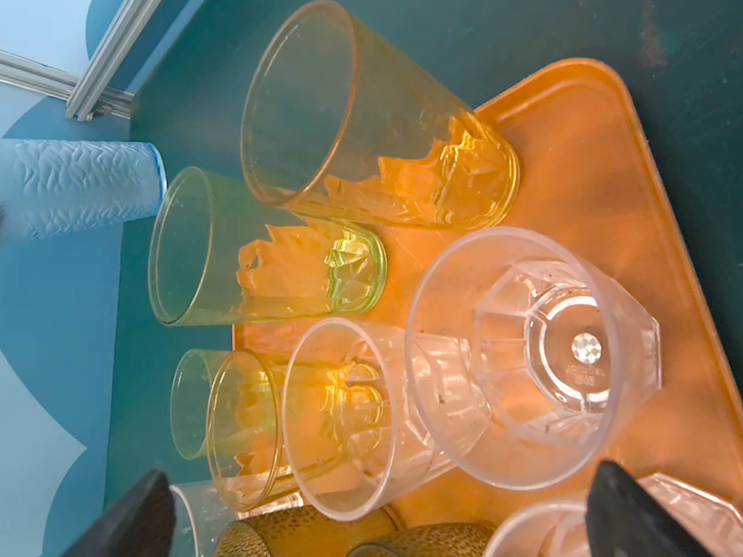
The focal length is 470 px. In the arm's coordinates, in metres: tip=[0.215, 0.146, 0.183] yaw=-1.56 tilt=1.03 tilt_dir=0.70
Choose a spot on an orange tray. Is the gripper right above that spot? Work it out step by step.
Orange tray: at (590, 200)
Spot straight below the gripper: (645, 416)
Error right in the picture ≈ -0.012 m
Error up in the picture ≈ 0.097 m
Picture right, in the arm's axes = (cos(yaw), sin(yaw)) = (cos(-1.56), sin(-1.56)) = (0.011, -1.000)
Picture up, in the arm's axes = (-sin(yaw), cos(yaw)) = (1.000, 0.011)
Move = error right × picture right + error up × picture up = -0.012 × (0.011, -1.000) + 0.097 × (1.000, 0.011) = (0.097, 0.013) m
New position = tip + move = (0.215, 0.146) + (0.097, 0.013) = (0.312, 0.159) m
Length of the move = √(0.097² + 0.013²) = 0.098 m
Lined up (within 0.02 m)? 0.098 ≥ 0.02, so no
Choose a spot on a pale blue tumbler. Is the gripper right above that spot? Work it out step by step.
Pale blue tumbler: at (45, 189)
Spot straight below the gripper: (645, 416)
Error right in the picture ≈ -0.395 m
Error up in the picture ≈ 0.156 m
Picture right, in the arm's axes = (cos(yaw), sin(yaw)) = (cos(-1.56), sin(-1.56)) = (0.011, -1.000)
Picture up, in the arm's axes = (-sin(yaw), cos(yaw)) = (1.000, 0.011)
Move = error right × picture right + error up × picture up = -0.395 × (0.011, -1.000) + 0.156 × (1.000, 0.011) = (0.152, 0.397) m
New position = tip + move = (0.215, 0.146) + (0.152, 0.397) = (0.367, 0.543) m
Length of the move = √(0.152² + 0.397²) = 0.425 m
Lined up (within 0.02 m)? 0.425 ≥ 0.02, so no
